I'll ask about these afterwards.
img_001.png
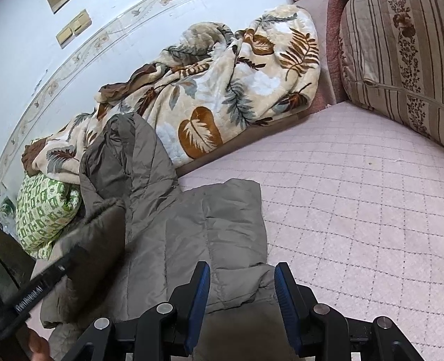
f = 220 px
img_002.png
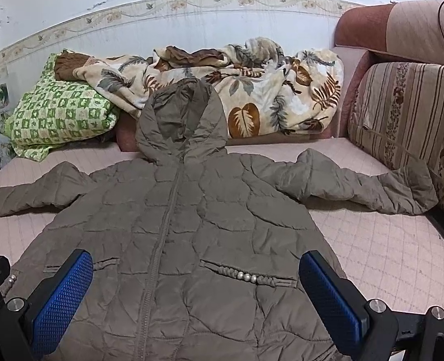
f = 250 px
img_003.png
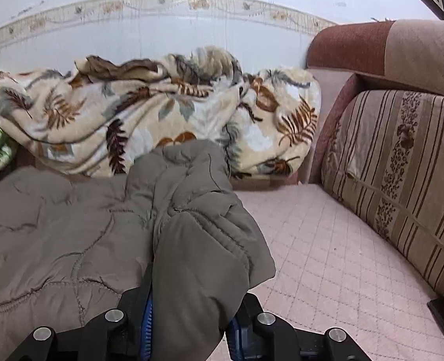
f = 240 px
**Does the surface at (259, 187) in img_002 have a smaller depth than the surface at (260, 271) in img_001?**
No.

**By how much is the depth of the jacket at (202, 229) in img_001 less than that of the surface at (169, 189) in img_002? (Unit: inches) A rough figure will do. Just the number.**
10

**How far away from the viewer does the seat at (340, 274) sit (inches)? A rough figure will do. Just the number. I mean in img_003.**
13

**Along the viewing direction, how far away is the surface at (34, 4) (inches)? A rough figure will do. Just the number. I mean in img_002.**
31

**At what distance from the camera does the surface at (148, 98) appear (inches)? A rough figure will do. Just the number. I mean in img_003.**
22

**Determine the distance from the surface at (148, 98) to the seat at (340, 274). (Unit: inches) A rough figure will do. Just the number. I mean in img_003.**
22

